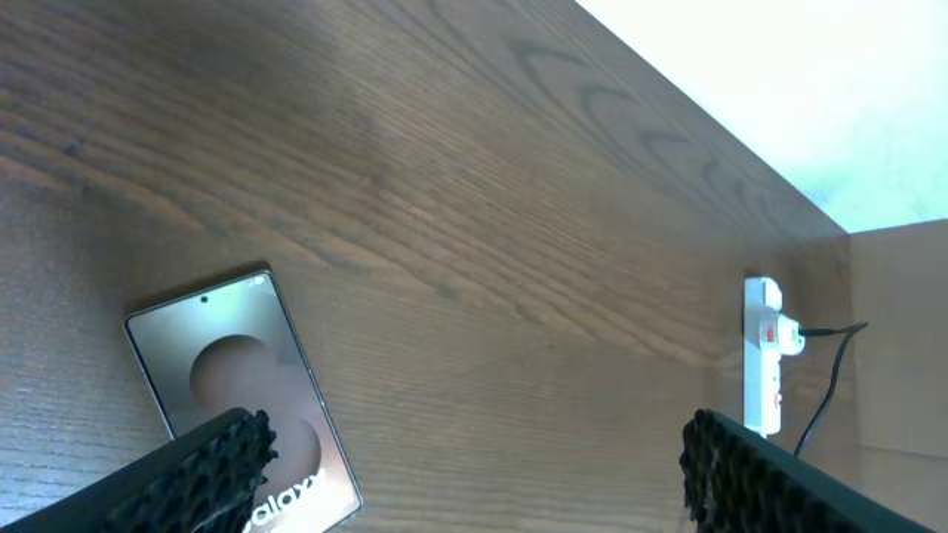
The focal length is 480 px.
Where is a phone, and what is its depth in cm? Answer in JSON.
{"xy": [215, 341], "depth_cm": 27.0}
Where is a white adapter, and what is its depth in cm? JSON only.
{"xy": [775, 339], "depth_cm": 61.3}
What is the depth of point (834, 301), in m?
0.91
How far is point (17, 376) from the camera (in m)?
0.22
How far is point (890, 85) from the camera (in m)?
0.57
